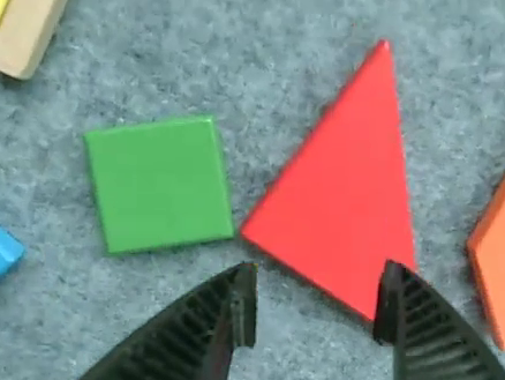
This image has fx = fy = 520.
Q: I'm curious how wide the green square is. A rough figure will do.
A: approx. 0.04 m
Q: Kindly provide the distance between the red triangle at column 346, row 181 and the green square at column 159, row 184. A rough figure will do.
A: approx. 0.05 m
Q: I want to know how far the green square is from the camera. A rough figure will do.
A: approx. 0.14 m
